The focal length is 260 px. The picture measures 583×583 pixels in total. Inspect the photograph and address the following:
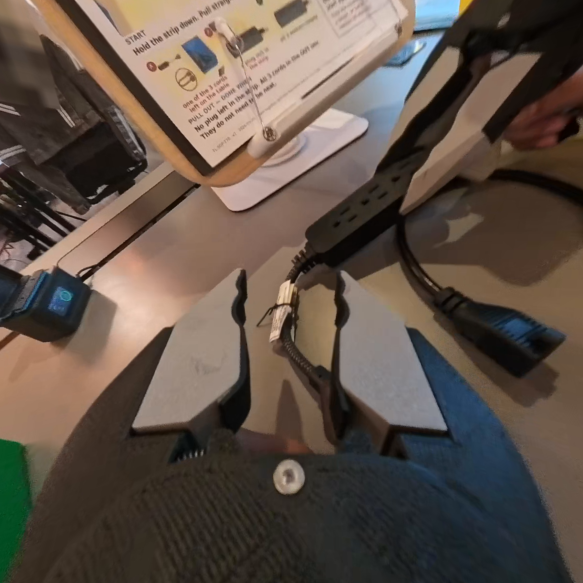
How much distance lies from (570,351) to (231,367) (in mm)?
195

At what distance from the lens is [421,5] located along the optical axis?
0.54 meters

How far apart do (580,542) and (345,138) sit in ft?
1.32

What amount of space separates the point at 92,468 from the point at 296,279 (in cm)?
20.4

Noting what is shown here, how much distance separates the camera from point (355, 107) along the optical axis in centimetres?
40.3

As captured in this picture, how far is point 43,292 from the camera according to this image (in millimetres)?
288

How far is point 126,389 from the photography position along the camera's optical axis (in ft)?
0.23

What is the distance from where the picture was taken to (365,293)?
11.1 centimetres

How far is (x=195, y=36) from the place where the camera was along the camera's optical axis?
210 mm

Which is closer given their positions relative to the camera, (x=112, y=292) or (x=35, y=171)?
(x=112, y=292)

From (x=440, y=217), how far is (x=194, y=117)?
226 mm

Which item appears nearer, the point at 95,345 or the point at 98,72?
the point at 98,72

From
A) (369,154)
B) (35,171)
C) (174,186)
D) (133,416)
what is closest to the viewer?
(133,416)

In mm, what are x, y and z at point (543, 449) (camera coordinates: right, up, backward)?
(129, -81, -131)

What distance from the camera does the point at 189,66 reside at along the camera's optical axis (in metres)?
0.21

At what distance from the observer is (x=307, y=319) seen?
21.9cm

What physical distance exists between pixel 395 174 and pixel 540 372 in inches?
6.48

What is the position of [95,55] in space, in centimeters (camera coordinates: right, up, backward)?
(-13.8, 16.6, -18.6)

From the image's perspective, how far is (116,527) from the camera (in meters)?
0.04

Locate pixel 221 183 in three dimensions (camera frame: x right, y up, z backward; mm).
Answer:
(-62, 95, -232)

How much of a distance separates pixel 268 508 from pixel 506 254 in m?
0.23

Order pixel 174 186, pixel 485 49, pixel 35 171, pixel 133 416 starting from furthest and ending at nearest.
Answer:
1. pixel 35 171
2. pixel 174 186
3. pixel 485 49
4. pixel 133 416
